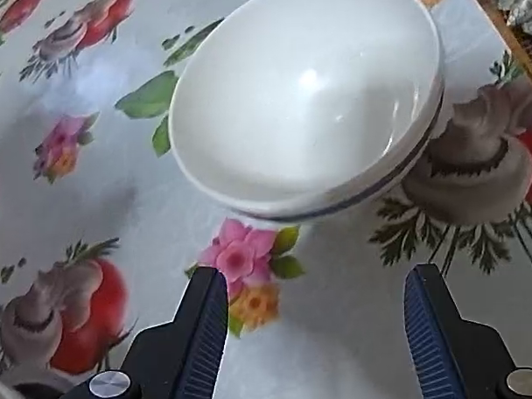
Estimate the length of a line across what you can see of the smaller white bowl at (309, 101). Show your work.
True size ≈ 10.9 cm
Opposite edges: (178, 163), (437, 34)
Size in pixels = √((437 − 178)² + (163 − 34)²) = 289 px
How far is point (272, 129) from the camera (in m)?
0.24
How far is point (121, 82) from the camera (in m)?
0.35
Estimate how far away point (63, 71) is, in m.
0.39
